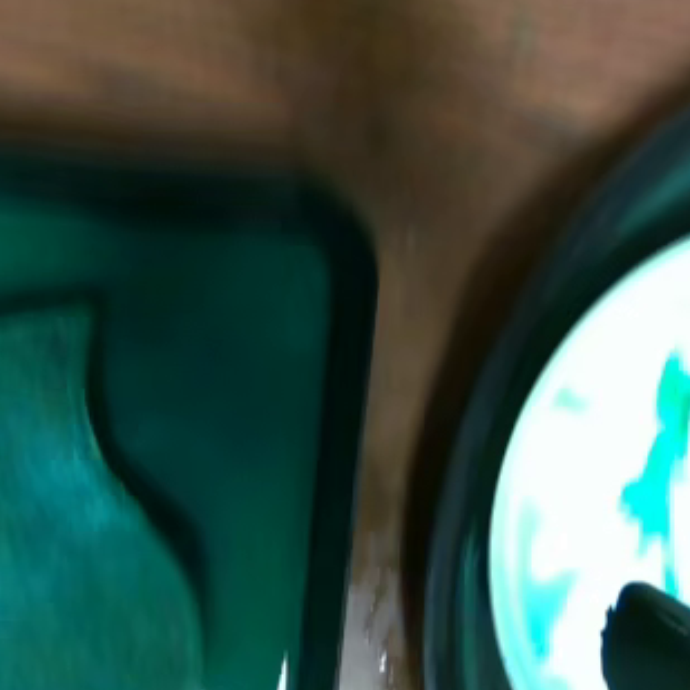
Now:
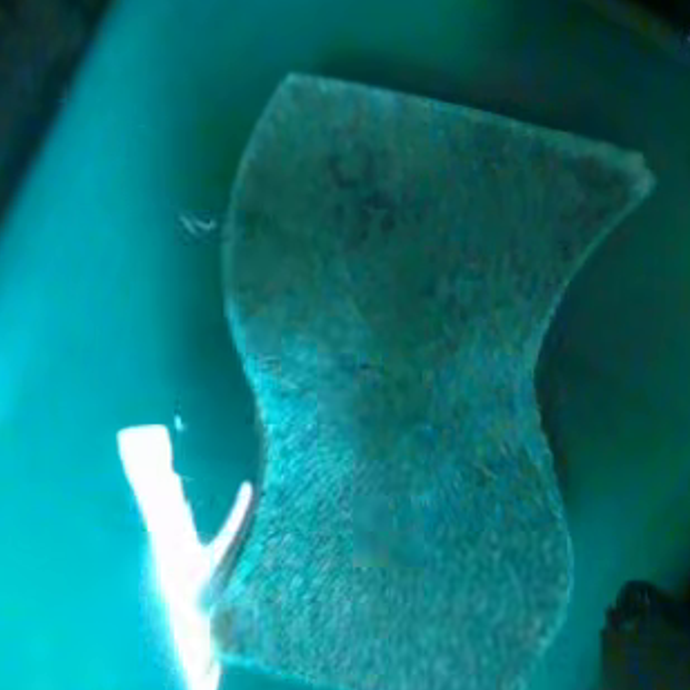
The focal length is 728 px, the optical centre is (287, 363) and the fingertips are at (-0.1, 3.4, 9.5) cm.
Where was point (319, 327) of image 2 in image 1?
out of view
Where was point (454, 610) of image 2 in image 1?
[106, 655]
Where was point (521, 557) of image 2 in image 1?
[137, 596]
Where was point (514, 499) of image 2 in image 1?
[117, 558]
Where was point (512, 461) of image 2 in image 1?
[106, 533]
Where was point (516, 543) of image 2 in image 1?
[129, 589]
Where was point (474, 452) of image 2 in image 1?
[73, 539]
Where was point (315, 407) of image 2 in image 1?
out of view
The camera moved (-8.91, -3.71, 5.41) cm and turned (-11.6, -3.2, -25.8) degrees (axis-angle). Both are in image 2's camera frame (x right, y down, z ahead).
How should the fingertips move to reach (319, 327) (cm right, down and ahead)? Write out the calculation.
Same point in image 1: out of view, so can't triangulate
Depth ≈ 14.0 cm
Right of the camera = (x - centre x) · depth / focal length = (319 - 287) · 14.0 / 728 = 0.6 cm
Down from the camera = (y - centre y) · depth / focal length = (327 - 363) · 14.0 / 728 = -0.7 cm
From the fingertips = (right, down, depth) - fingertips = (0.6, -0.7, 14.0) - (-0.1, 3.4, 9.5) = (0.7, -4.1, 4.5) cm
Between the fingers? no
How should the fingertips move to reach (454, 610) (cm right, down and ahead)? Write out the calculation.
Same point in image 1: (106, 655)
Lens distortion: small
With the camera's turn undone = (106, 655) rotated by (11.6, 3.2, 25.8) degrees = (84, 406)
Shift in x = 84 - 454 = -370 px
Pixels from centre = 84 - 287 = -203 px
Depth = (focal length · move right - pixels from centre · move ahead) / shift = (728 · (-8.91) - (-203) · 5.41) / (-370) = (-6486.48 - (-1098.23)) / (-370) = -5388.25 / (-370) = 14.6 cm
Right of the camera = (x - centre x) · depth / focal length = (454 - 287) · 14.6 / 728 = 3.3 cm
Down from the camera = (y - centre y) · depth / focal length = (610 - 363) · 14.6 / 728 = 5.0 cm
From the fingertips = (right, down, depth) - fingertips = (3.3, 5.0, 14.6) - (-0.1, 3.4, 9.5) = (3.4, 1.6, 5.1) cm
Between the fingers? no
